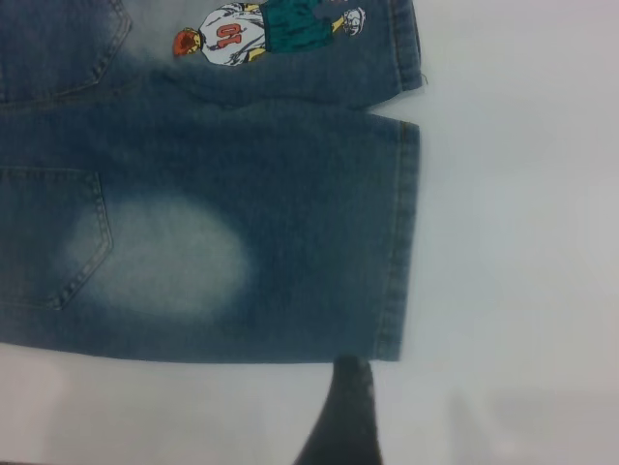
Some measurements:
Q: What's the distance from my viewpoint to the surface at (486, 417)? Report lengths in inches. Leave out the unit.
A: 16.0
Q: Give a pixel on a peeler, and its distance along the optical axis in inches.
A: peeler not found
Q: How far from the surface at (542, 342) is the surface at (469, 217)? Report lengths in inches. Leave out the unit.
A: 4.0
